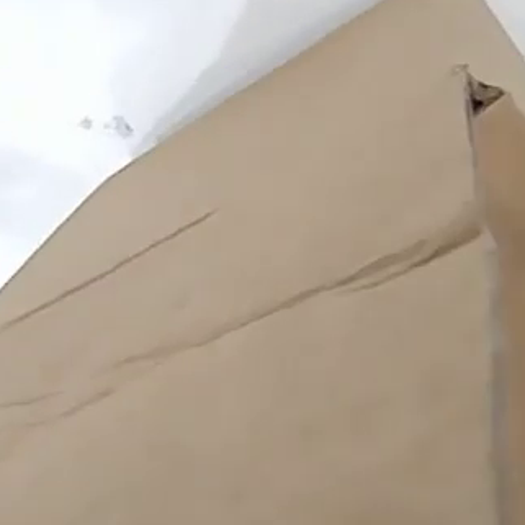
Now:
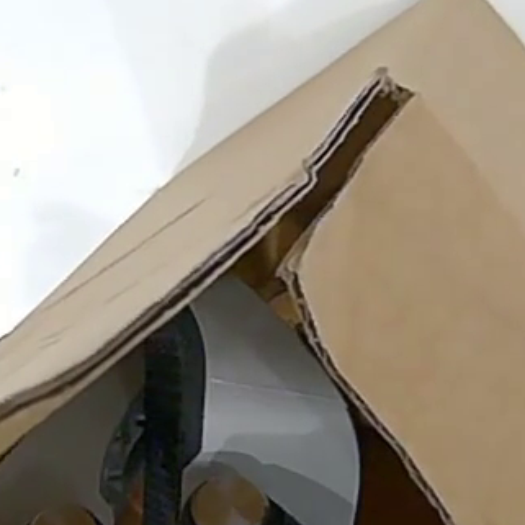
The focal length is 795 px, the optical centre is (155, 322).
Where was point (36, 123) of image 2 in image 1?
out of view
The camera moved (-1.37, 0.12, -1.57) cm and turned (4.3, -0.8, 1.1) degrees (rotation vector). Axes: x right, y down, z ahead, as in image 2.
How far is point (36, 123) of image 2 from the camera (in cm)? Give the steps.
Same point in image 1: out of view, so can't triangulate
Depth by eye ≈ 20.9 cm
